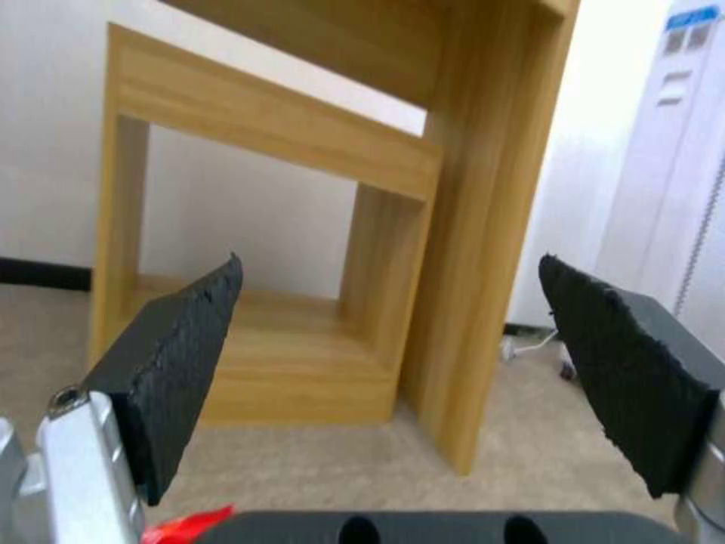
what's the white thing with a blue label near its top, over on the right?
looks like a tall white cabinet or appliance
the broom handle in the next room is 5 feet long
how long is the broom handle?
5 feet
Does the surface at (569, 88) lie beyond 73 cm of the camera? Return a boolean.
true
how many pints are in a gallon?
8 pints
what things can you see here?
wooden furniture, gripper fingers, a white cabinet or appliance, a white cord, something red, the floor and a wall
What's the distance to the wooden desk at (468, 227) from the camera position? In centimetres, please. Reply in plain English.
76.6 cm from the camera.
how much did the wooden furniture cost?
can't tell from the photo
